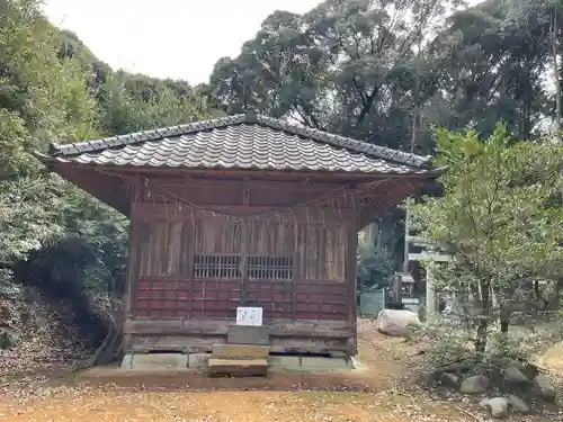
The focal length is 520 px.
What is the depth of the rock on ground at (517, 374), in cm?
764.8
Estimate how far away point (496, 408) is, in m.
6.832
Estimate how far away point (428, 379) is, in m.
8.285
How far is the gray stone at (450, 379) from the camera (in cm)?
807.8
